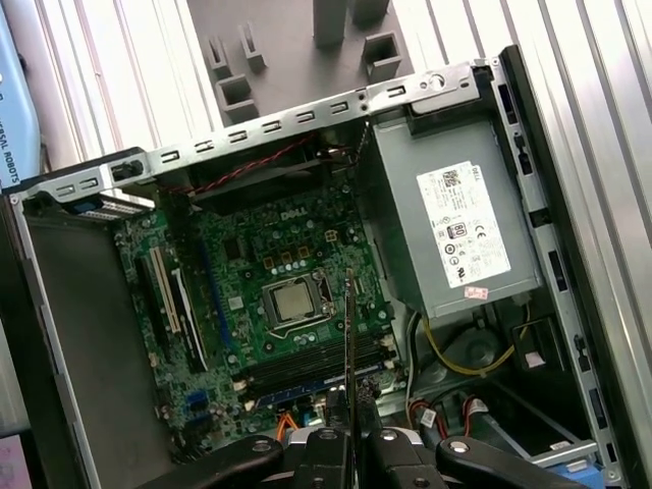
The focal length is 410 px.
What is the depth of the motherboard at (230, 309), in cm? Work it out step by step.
True size ≈ 24.1 cm
Edges: (141, 331), (376, 274)
Apparent size = √((376 - 141)² + (331 - 274)²) = 242 px
Depth = focal length × true size / apparent size = 410 × 24.1 / 242 = 40.8 cm
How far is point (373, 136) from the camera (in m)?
0.271
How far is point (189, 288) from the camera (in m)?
0.339
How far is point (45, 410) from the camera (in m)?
0.248
